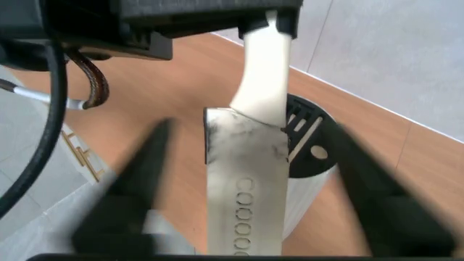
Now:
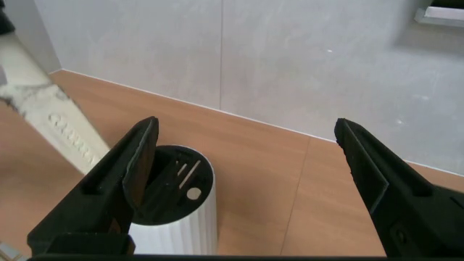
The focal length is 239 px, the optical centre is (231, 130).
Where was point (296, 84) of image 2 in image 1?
[418, 54]
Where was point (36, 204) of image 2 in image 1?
[123, 130]
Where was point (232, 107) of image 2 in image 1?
[322, 72]
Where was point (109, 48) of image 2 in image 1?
out of view
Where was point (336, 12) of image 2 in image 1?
out of view
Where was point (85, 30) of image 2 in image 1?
out of view
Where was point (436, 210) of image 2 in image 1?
on the gripper
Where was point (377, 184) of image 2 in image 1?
on the gripper
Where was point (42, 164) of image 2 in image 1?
[128, 94]
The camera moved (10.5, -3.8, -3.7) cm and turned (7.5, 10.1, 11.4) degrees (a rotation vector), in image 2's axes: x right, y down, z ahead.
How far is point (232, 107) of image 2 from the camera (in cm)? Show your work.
In image 1: (322, 72)
Lens distortion: small
Without the rotation = (322, 72) rotated by (-7.5, -10.1, -11.4) degrees = (266, 94)
Parallax in x = 266 - 232 = 34 px
Pixels from centre = 266 - 231 = 35 px
Depth = (focal length * move right - pixels from centre * move ahead) / parallax = (239 * 10.5 - 35 * (-3.7)) / 34 = (2509.5 - (-129.5)) / 34 = 2639 / 34 = 77.6 cm
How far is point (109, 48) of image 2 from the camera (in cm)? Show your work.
In image 1: out of view, so can't triangulate
Depth ~ 85.7 cm
